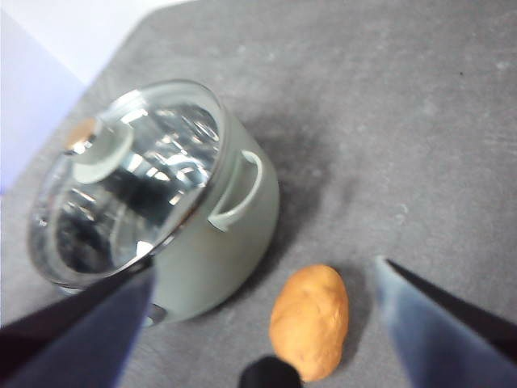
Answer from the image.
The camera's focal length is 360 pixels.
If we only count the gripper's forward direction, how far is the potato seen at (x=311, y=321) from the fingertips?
Around 11.9 cm forward.
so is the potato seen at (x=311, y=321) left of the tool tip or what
no
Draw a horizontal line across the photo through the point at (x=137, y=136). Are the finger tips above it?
No.
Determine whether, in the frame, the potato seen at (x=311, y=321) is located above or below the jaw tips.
The potato seen at (x=311, y=321) appears below the jaw tips in the frame.
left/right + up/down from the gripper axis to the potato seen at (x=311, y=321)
The gripper should go 3.8 cm right and 12.9 cm down.
